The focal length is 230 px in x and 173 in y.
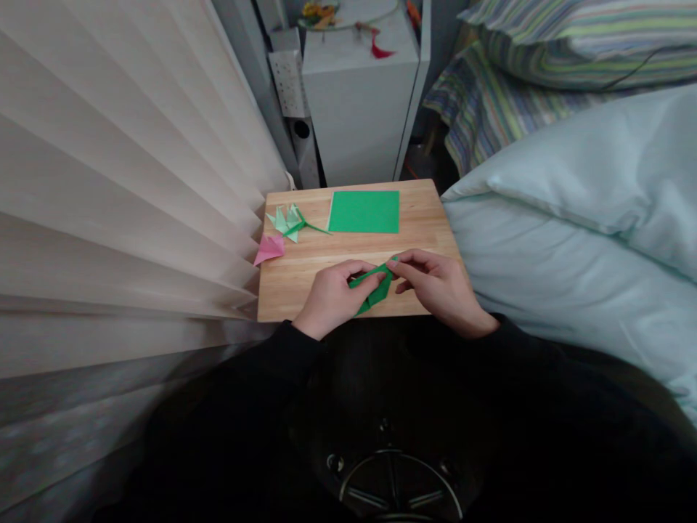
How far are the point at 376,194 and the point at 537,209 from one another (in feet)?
0.97

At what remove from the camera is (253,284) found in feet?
1.60

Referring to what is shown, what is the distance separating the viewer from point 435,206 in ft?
1.71

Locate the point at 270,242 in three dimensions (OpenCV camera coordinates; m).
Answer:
(-0.159, -0.051, 0.461)

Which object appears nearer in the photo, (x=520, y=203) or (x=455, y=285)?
(x=455, y=285)

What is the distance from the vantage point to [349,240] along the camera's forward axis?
0.49 meters

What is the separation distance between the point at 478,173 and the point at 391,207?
17.4 centimetres

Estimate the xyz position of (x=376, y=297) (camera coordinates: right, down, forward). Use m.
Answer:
(0.036, 0.062, 0.303)

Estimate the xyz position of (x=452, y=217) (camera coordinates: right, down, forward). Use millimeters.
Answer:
(227, -127, 524)

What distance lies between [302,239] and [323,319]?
299mm

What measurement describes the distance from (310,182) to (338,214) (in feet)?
1.59

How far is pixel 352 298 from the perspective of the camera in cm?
26.0

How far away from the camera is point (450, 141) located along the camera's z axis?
2.579 feet

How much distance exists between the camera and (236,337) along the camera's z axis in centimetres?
44.4

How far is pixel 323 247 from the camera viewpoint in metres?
0.48

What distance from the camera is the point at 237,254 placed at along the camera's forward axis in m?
0.40

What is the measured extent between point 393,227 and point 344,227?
0.10 metres

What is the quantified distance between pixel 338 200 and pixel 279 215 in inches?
5.83

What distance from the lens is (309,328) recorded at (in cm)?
24.1
